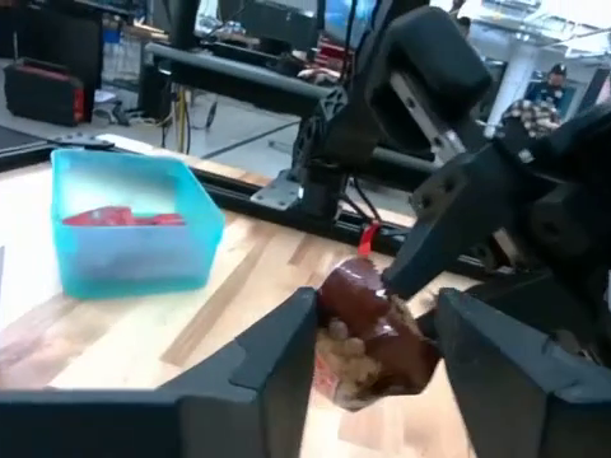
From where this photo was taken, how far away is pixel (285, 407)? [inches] 2.8 inches
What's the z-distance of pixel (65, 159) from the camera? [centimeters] 43.1 centimeters
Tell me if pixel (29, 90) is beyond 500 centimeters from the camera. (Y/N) N
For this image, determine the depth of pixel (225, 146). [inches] 152.5 inches
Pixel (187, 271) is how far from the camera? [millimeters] 362 millimeters
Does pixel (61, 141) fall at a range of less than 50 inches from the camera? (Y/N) Y
